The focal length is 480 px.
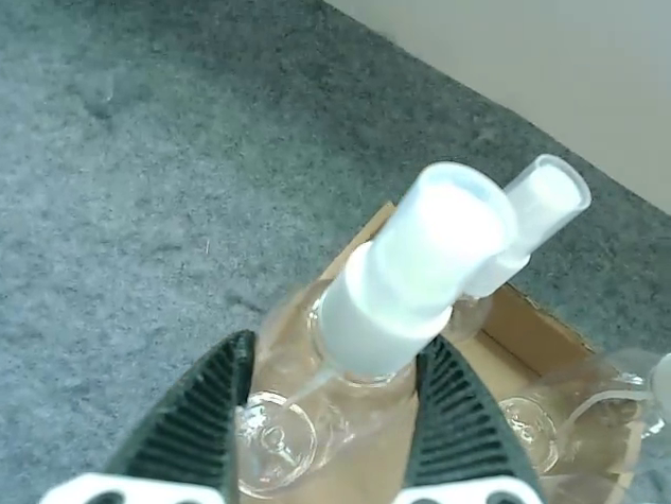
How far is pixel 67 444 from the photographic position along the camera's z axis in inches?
7.87

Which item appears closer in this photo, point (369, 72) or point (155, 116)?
point (155, 116)

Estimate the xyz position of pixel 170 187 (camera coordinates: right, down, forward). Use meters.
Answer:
(-0.090, -0.035, 0.262)

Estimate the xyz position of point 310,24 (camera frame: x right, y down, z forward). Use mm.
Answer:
(-18, -160, 338)

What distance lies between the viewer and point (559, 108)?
0.316m

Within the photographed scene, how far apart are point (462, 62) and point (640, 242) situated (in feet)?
0.556

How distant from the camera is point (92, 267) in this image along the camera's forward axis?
0.770ft

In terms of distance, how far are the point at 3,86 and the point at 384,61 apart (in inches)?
9.19

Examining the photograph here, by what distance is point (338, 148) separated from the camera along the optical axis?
29.6 cm

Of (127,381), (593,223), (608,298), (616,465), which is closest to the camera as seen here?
(616,465)

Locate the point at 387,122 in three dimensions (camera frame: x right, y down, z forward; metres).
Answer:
(0.034, -0.085, 0.313)

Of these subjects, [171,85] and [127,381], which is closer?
[127,381]

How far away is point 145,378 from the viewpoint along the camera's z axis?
21.7 cm

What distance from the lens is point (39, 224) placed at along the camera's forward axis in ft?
0.784

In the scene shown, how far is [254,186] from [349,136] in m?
0.072

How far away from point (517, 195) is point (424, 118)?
0.217m

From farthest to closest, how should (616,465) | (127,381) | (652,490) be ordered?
(652,490)
(127,381)
(616,465)

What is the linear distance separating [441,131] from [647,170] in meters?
0.139

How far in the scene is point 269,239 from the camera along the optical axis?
10.22 inches

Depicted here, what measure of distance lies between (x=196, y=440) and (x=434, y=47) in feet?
1.043

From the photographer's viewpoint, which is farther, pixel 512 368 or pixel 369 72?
pixel 369 72

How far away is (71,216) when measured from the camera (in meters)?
0.244

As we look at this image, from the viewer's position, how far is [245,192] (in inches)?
10.61
